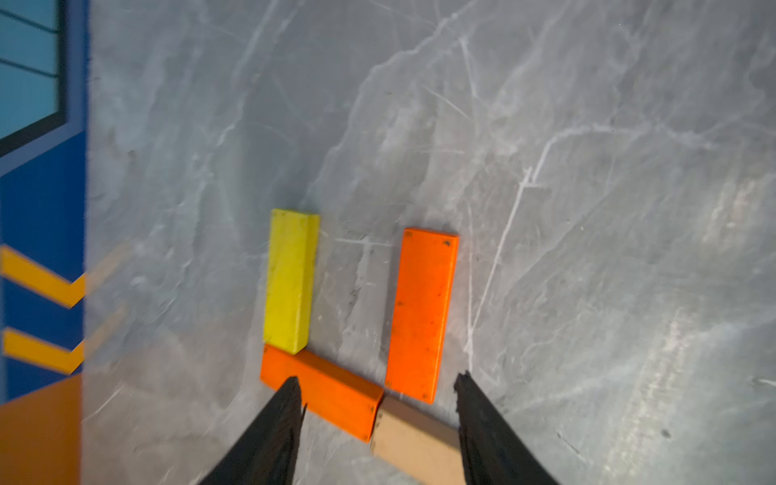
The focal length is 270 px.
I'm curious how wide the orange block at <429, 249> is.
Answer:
0.03 m
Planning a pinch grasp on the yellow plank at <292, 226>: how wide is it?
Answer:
0.03 m
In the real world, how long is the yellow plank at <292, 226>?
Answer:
0.09 m
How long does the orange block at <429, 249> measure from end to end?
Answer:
0.09 m
